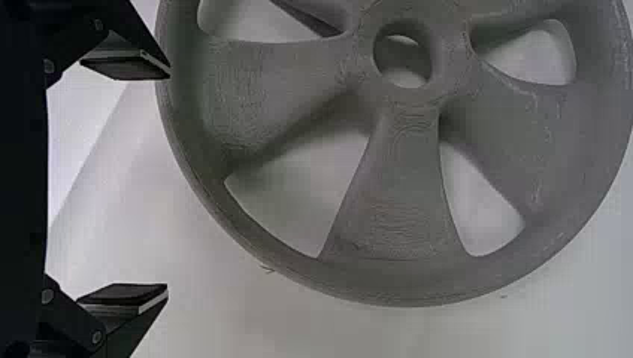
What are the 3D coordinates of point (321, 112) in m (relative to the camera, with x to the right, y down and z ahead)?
(0.002, -0.046, 0.212)

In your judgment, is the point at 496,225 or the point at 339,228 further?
the point at 496,225

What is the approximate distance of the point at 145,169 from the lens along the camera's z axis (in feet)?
0.711

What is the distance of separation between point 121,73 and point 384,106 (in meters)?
0.139

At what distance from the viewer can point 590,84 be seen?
0.704ft

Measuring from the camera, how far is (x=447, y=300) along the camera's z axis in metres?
0.176

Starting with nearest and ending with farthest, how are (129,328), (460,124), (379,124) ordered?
(129,328), (379,124), (460,124)

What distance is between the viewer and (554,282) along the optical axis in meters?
0.227

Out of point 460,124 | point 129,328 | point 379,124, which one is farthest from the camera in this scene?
point 460,124

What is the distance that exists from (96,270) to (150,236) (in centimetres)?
4.0

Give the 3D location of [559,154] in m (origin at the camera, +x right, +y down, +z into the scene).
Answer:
(0.160, -0.018, 0.211)

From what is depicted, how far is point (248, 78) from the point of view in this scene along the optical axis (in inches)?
8.04

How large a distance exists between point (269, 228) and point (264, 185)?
29 millimetres

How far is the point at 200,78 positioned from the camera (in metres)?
0.200

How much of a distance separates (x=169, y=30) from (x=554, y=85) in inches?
10.14

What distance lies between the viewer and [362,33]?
197 mm

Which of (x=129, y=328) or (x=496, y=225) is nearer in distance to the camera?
(x=129, y=328)

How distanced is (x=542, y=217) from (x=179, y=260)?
23.6 centimetres

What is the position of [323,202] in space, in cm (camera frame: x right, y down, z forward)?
(0.3, 1.4, 22.0)

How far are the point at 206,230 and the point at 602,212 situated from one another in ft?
0.940

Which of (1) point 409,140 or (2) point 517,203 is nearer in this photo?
(1) point 409,140

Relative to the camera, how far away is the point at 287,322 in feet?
0.695

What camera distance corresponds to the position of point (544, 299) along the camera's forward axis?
225 mm
